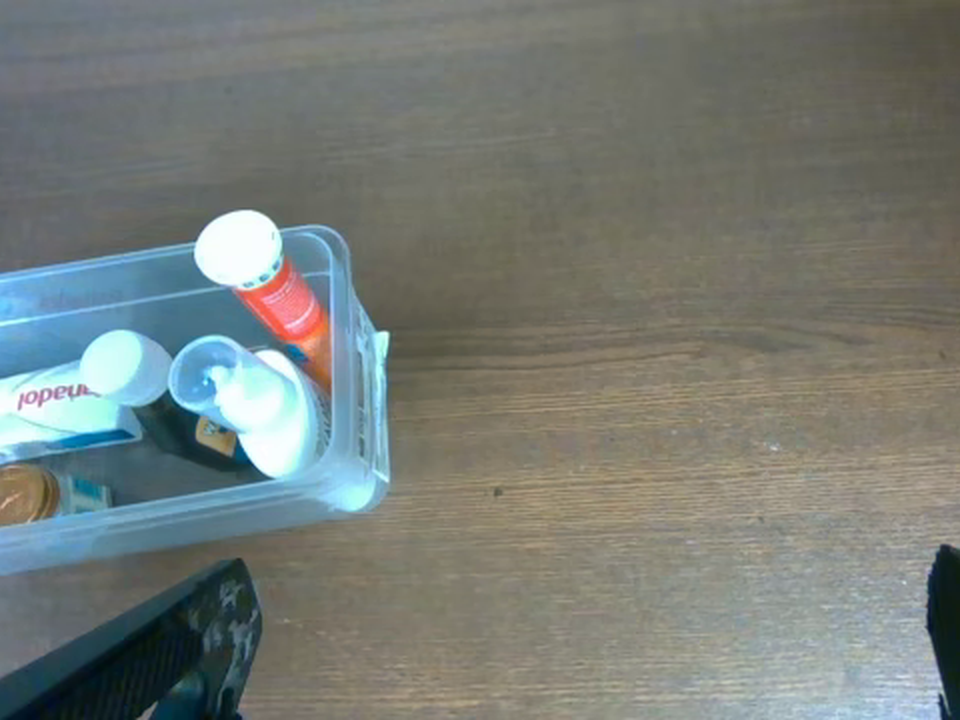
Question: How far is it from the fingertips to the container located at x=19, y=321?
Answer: 38.8 centimeters

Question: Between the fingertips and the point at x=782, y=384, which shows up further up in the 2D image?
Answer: the point at x=782, y=384

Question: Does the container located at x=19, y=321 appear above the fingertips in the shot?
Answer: yes

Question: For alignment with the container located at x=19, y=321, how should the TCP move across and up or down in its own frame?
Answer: 29.5 centimeters left and 5.4 centimeters down

